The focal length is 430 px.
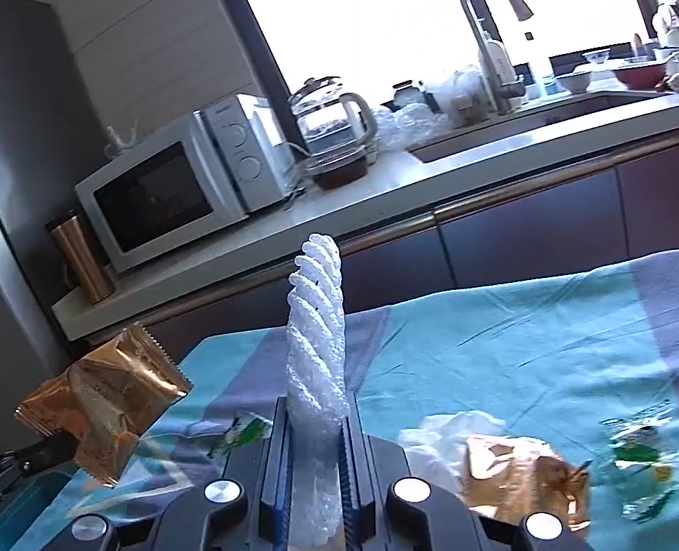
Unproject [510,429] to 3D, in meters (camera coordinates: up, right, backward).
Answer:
(-0.102, 0.118, -0.264)

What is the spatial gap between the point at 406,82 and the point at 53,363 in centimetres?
114.0

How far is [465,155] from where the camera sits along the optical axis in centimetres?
70.7

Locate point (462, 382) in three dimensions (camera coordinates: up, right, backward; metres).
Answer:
(-0.084, 0.099, -0.329)

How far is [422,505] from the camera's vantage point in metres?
0.074

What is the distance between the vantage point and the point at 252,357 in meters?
0.501

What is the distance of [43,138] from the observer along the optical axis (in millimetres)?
870

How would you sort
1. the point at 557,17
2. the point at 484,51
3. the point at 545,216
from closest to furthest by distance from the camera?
the point at 545,216
the point at 484,51
the point at 557,17

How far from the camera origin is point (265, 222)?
81.4 cm

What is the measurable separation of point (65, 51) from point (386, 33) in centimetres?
100.7

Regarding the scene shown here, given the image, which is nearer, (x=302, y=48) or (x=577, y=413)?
(x=577, y=413)

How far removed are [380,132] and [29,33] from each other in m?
1.064

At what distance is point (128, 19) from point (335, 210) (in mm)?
1005

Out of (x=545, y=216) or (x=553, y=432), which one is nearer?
(x=553, y=432)

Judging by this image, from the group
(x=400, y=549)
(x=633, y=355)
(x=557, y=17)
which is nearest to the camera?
(x=400, y=549)

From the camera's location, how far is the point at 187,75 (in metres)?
1.115

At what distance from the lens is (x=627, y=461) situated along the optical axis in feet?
0.581

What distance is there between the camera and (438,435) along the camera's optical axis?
247mm

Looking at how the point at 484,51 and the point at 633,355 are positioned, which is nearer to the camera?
the point at 633,355

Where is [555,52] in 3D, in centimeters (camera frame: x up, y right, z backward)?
(72.7, 70.4, -113.5)

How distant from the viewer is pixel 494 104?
1.047m

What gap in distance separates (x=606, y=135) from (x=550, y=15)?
2.805ft

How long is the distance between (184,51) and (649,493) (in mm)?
1354
